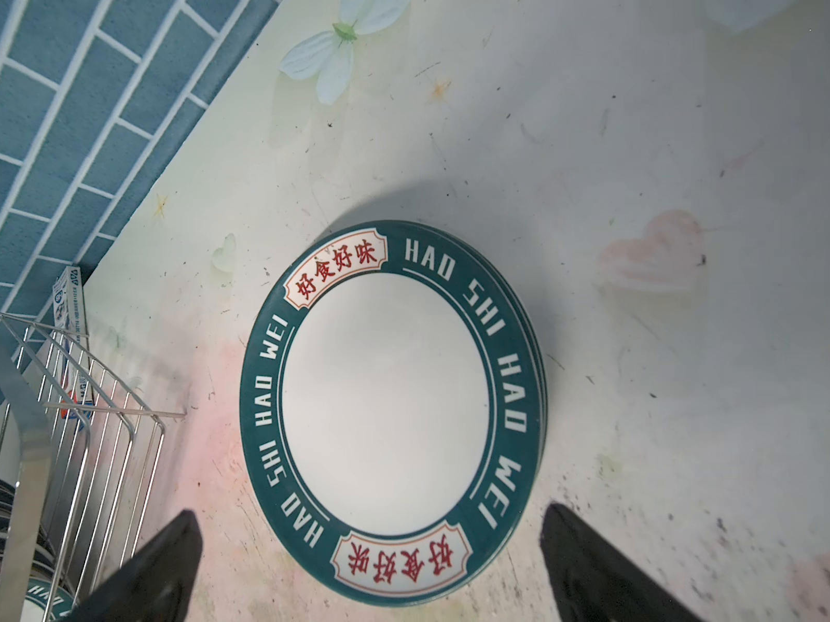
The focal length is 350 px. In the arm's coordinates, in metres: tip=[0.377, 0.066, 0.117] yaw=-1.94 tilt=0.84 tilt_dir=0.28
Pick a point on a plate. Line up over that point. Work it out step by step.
Plate: pixel (395, 379)
Going straight down, the gripper lands at: (468, 466)
Error right in the image ≈ -0.044 m
Error up in the image ≈ 0.040 m
Image right, in the arm's axes = (cos(yaw), sin(yaw)) = (cos(-1.94), sin(-1.94)) = (-0.361, -0.933)
Image up, in the arm's axes = (-sin(yaw), cos(yaw)) = (0.933, -0.361)
Move = error right × image right + error up × image up = -0.044 × (-0.361, -0.933) + 0.040 × (0.933, -0.361) = (0.053, 0.027) m
New position = tip + move = (0.377, 0.066) + (0.053, 0.027) = (0.430, 0.093) m
Length of the move = √(0.053² + 0.027²) = 0.059 m
Lined up already (within 0.02 m)? 0.059 ≥ 0.02, so no
